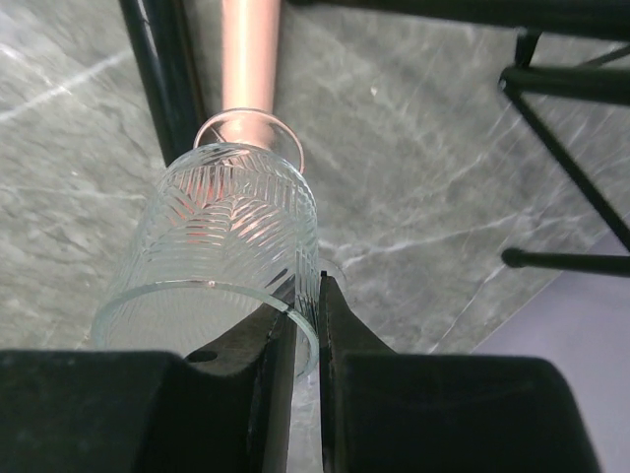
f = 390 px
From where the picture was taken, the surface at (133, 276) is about 4.2 inches away.
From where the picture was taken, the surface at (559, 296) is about 15.5 inches away.
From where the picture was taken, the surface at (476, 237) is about 13.7 inches away.
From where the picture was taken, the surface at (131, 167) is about 10.7 inches away.
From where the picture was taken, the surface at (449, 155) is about 12.2 inches away.
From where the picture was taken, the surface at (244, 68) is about 9.0 inches away.
